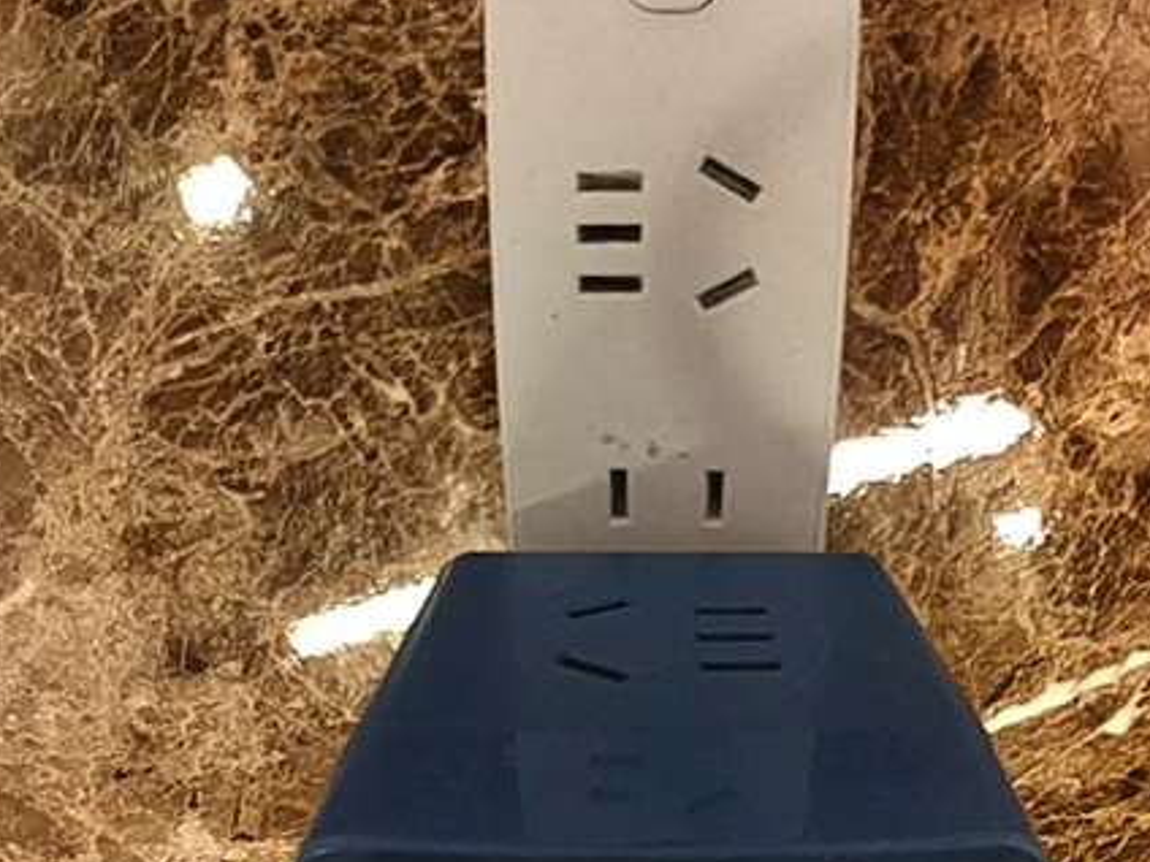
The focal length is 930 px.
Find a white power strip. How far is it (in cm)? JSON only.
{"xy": [673, 1], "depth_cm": 9.3}
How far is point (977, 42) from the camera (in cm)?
12.0
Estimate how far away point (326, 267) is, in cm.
13.7
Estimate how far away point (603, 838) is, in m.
0.06
